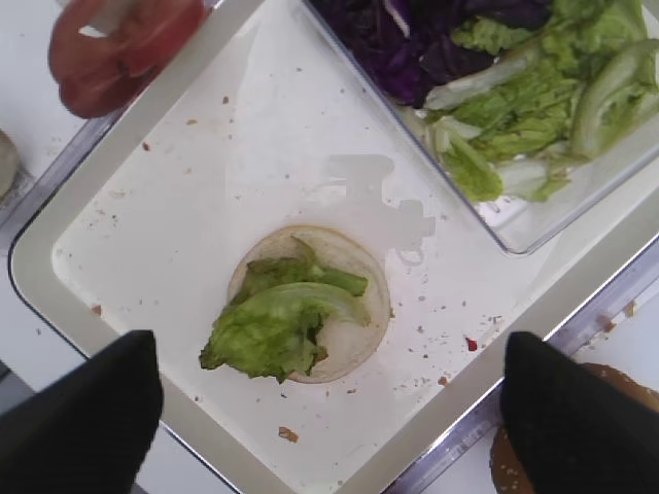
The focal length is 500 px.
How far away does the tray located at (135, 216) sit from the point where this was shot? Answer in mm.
About 303 millimeters
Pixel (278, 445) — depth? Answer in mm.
About 317 millimeters
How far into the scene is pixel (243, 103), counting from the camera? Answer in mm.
About 292 millimeters
